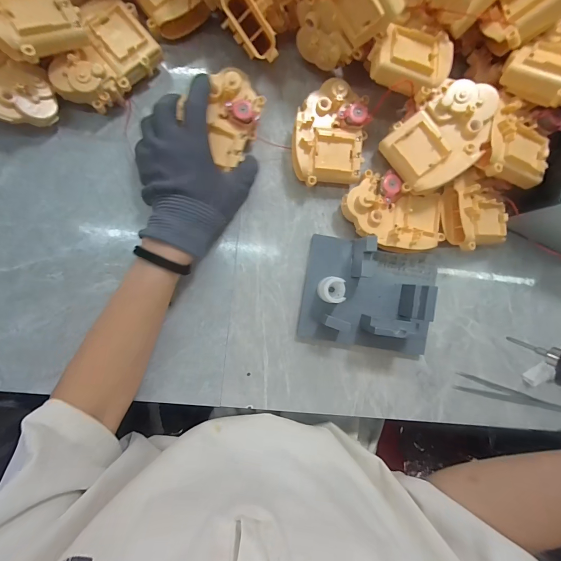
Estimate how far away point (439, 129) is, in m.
0.269
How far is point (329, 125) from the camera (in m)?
0.291
